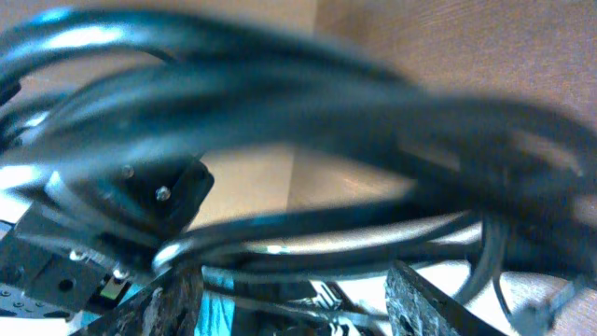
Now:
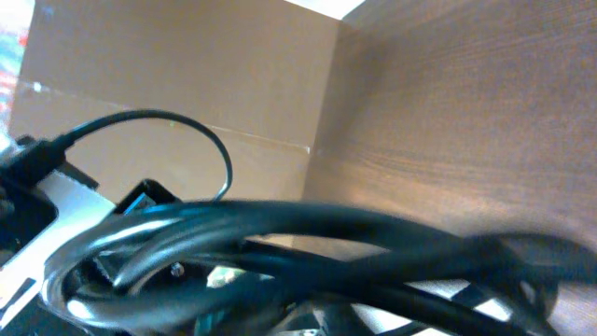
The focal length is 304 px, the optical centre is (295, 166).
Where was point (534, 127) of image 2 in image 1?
[516, 74]
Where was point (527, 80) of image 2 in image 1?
[508, 27]
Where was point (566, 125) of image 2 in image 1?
[546, 68]
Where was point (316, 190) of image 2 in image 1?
[306, 162]
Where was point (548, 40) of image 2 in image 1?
out of view
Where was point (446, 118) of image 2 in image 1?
[429, 74]
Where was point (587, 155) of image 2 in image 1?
[566, 96]
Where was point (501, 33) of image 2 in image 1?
out of view
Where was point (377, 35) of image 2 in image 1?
out of view
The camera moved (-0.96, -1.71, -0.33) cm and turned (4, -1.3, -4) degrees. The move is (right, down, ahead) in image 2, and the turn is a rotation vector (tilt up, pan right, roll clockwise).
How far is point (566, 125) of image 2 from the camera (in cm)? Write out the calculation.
Match in image 1: (546, 68)
Lens distortion: small
With the camera's turn undone = (546, 68) rotated by (-4, 1.3, 4) degrees = (559, 107)
Parallax in y = 107 - 125 = -18 px
Pixels from centre = 107 - 166 = -59 px
Depth = (focal length * move down - pixels from centre * move ahead) / parallax = (304 * (-1.71) - (-59) * (-0.33)) / (-18) = (-519.84 - 19.47) / (-18) = -539.31 / (-18) = 30.0 cm
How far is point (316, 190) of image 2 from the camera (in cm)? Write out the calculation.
Match in image 1: (306, 162)
Lens distortion: small
With the camera's turn undone = (306, 162) rotated by (-4, 1.3, 4) degrees = (312, 184)
Parallax in y = 184 - 190 = -6 px, too small to triangulate
Estimated depth ≈ 86.1 cm
